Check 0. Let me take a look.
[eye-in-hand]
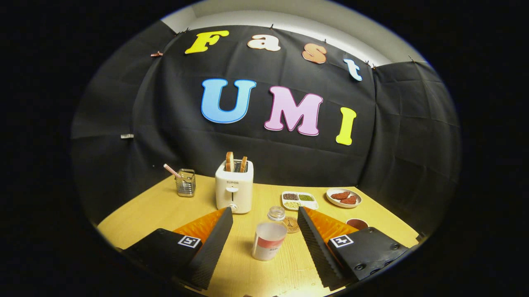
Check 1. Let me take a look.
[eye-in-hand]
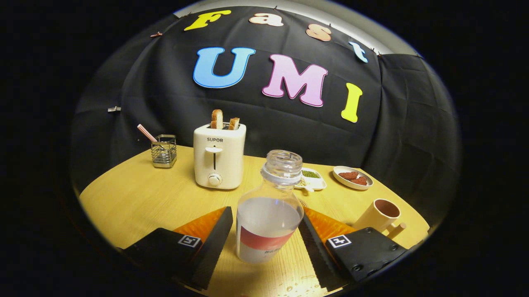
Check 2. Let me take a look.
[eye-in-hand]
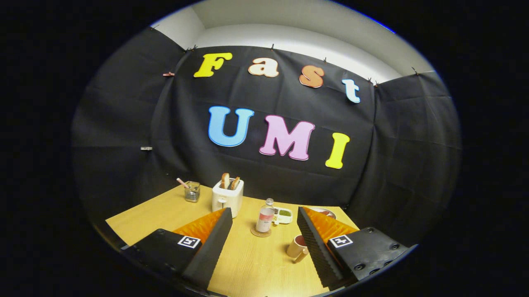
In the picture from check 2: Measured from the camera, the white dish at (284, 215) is 25.2 in away.
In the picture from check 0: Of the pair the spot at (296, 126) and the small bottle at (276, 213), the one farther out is the spot at (296, 126).
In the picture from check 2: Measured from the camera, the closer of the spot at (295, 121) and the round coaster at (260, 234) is the round coaster at (260, 234).
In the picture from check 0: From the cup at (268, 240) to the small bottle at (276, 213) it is 2.4 in.
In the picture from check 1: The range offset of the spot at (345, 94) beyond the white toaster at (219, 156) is 15.8 in.
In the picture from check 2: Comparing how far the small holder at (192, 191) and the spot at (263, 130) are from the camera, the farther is the spot at (263, 130).
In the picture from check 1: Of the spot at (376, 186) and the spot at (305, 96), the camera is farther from the spot at (305, 96).
